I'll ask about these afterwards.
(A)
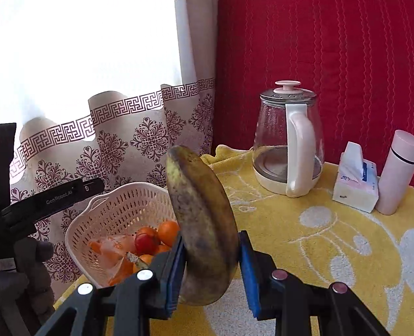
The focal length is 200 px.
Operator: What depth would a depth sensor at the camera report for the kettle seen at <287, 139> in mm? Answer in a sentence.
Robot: The camera is 314 millimeters from the kettle seen at <287, 139>.
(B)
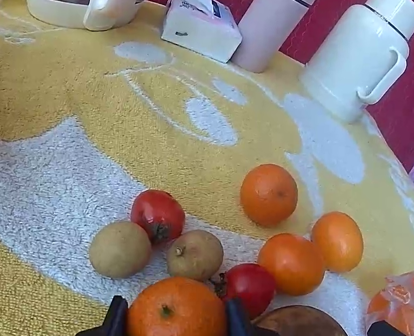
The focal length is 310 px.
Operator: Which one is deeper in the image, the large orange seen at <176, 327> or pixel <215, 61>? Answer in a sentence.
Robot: The more distant is pixel <215, 61>.
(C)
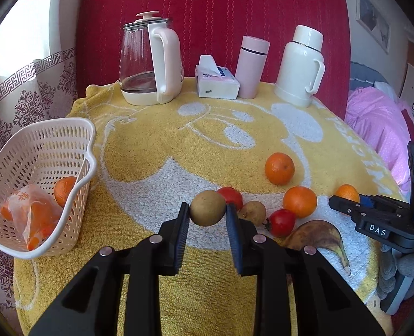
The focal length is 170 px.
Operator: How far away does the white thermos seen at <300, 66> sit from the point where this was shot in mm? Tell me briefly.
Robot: 335 millimeters.
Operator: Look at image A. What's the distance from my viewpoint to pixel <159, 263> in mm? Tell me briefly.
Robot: 87 millimeters.
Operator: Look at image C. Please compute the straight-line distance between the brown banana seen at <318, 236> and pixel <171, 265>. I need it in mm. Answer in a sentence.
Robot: My estimate is 142 millimeters.
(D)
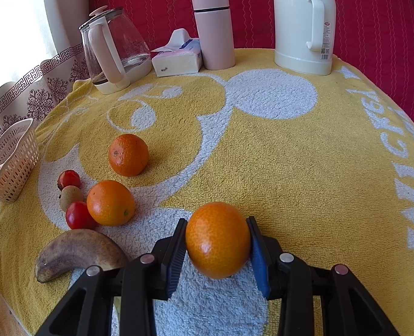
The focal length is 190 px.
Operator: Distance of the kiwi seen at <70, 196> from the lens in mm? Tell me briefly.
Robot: 141 millimeters or so.
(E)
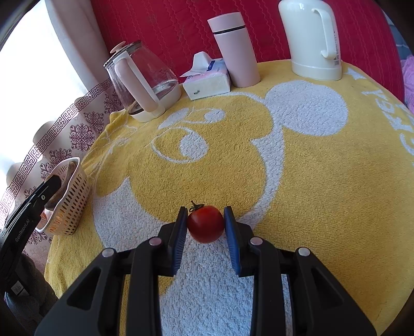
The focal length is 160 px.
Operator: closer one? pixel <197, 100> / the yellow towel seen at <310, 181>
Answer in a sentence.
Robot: The yellow towel seen at <310, 181> is nearer the lens.
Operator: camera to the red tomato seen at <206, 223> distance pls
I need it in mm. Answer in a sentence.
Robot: It's about 109 millimeters away.
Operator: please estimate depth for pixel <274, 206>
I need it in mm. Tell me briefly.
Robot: Somewhere near 123 millimeters.
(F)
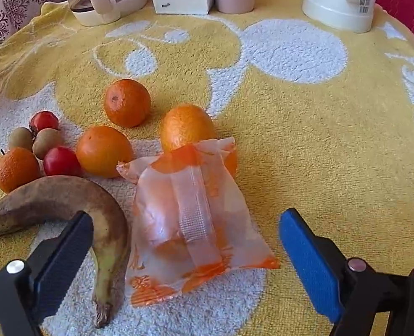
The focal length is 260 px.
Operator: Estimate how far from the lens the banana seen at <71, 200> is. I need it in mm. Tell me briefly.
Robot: Looks like 142 millimeters.
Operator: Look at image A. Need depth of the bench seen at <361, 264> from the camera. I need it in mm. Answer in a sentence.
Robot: It's roughly 201 millimeters from the lens.
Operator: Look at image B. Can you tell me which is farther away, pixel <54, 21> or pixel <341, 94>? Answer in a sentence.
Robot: Pixel <341, 94> is further.
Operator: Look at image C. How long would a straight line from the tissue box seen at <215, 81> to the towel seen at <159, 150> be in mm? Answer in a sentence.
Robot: It's about 218 millimeters.
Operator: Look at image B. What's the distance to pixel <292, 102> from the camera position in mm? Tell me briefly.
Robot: Somewhere near 380 millimeters.
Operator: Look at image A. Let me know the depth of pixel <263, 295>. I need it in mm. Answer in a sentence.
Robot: I'd say 66 millimeters.
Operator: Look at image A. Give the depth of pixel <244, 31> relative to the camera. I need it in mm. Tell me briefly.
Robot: Depth: 739 millimeters.
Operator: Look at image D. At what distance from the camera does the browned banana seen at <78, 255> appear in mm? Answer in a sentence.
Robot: The browned banana seen at <78, 255> sits about 98 millimeters away.
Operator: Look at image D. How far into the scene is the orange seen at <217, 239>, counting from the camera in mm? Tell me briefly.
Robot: 87 millimeters or so.
